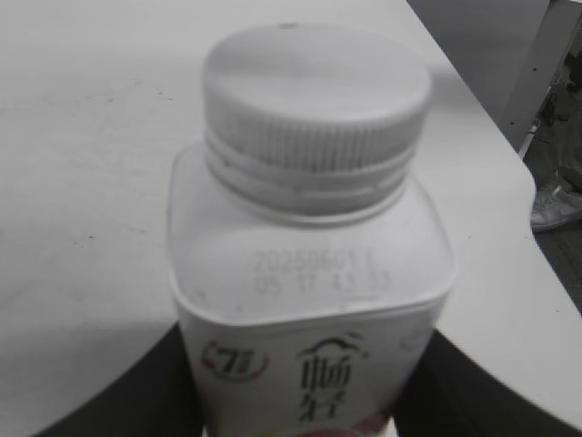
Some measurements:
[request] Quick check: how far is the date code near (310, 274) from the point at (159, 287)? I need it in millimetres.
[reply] 141 millimetres
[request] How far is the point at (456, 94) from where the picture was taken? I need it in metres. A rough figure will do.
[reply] 0.36 metres
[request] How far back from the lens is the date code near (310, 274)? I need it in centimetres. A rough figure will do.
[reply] 7 centimetres
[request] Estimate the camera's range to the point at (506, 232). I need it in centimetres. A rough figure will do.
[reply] 24 centimetres
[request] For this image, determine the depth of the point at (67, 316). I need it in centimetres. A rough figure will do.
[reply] 18 centimetres
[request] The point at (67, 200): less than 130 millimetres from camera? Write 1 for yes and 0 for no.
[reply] 0
